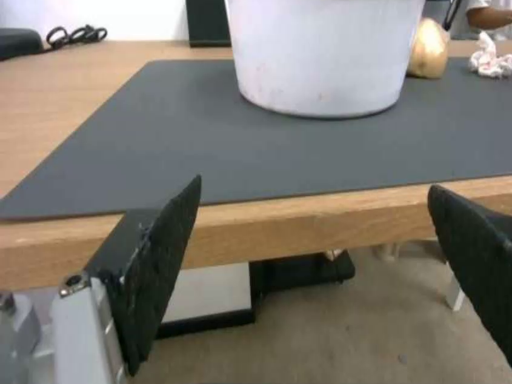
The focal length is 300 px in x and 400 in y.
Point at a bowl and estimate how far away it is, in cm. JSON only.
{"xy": [325, 41], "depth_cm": 25.6}
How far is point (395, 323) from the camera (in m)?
1.143
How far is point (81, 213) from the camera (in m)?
0.165
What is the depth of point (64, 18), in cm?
67.6
